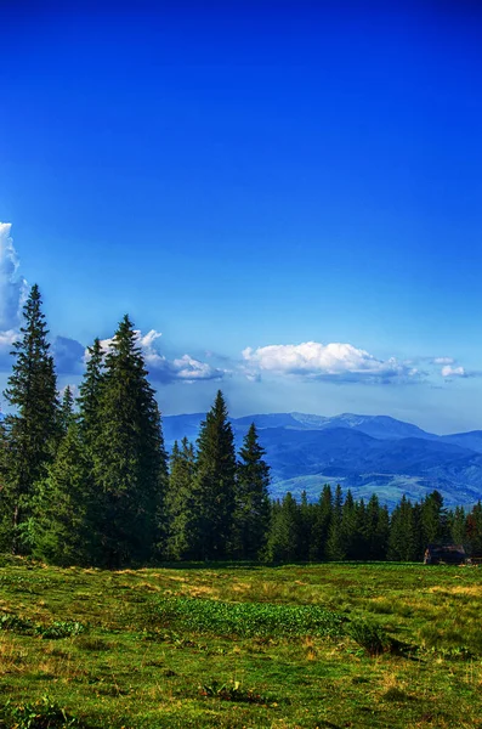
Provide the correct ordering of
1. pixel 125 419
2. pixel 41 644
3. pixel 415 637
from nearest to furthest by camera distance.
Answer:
1. pixel 41 644
2. pixel 415 637
3. pixel 125 419

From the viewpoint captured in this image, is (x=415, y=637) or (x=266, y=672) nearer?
(x=266, y=672)

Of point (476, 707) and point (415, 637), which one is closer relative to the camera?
point (476, 707)

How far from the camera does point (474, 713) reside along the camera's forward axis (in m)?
12.0

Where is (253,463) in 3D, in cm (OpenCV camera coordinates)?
(172, 1403, 7512)

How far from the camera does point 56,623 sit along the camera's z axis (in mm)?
18422

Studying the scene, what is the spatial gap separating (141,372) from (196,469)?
2907 centimetres

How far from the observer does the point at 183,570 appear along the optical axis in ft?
138

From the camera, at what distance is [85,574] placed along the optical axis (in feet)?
114

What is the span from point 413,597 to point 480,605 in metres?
4.33

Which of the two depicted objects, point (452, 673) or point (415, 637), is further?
point (415, 637)

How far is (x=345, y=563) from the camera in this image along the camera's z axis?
5759 cm

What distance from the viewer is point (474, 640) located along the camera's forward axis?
20.5 meters

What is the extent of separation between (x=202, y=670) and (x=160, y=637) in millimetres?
4568

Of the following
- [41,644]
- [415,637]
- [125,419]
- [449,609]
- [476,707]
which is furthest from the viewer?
[125,419]

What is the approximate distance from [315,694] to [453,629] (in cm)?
1171

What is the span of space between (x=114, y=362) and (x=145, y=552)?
1683cm

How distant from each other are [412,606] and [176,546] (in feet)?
139

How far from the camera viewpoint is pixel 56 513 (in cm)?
4019

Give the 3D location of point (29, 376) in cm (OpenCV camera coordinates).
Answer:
(-1969, 107, 4938)

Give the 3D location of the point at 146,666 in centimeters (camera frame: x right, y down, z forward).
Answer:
(-250, 796, 1398)

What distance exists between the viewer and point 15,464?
48.7 metres

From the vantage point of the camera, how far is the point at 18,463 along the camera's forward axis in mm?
48656
